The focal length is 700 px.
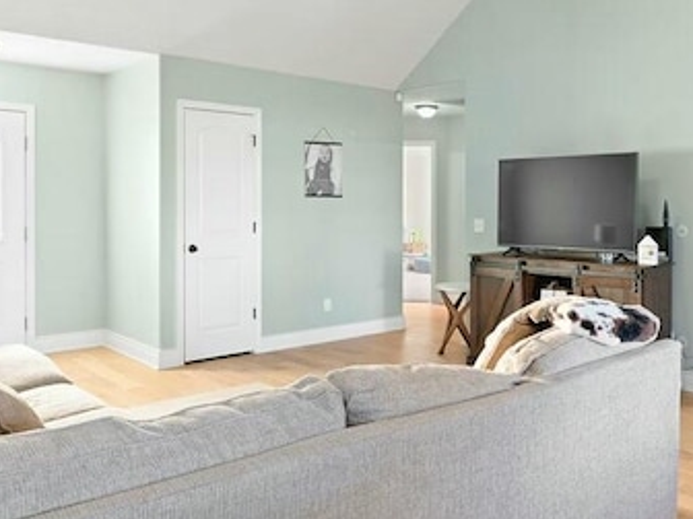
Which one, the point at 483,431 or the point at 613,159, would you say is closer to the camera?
the point at 483,431

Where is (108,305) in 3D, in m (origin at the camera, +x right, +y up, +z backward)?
(-2.05, -0.39, -6.66)

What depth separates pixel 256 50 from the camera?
18.9ft

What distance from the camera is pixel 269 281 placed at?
6.22 metres

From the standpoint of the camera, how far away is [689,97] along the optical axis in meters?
4.33

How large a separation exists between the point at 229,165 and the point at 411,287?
384 centimetres

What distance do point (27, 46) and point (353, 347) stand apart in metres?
3.44

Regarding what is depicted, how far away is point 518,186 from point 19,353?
3372 mm

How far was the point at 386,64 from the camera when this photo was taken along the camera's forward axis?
642 centimetres

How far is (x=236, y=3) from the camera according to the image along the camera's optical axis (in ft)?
17.0

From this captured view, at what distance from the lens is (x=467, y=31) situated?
235 inches

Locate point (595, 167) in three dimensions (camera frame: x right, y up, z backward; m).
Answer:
(1.73, 0.64, -4.67)

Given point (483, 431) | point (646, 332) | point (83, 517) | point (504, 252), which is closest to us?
point (83, 517)

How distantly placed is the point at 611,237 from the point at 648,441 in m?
2.51

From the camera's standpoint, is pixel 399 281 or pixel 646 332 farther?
pixel 399 281

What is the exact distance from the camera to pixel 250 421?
63.5 inches

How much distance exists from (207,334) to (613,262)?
10.7 ft

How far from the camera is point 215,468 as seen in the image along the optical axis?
1499 millimetres

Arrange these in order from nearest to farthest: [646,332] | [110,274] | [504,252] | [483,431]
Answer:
[483,431]
[646,332]
[504,252]
[110,274]

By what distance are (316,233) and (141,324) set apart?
5.29 feet

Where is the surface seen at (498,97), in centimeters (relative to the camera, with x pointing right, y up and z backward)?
(127, 136, -569)

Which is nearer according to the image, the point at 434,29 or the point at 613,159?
the point at 613,159

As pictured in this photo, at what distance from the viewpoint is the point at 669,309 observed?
449 cm
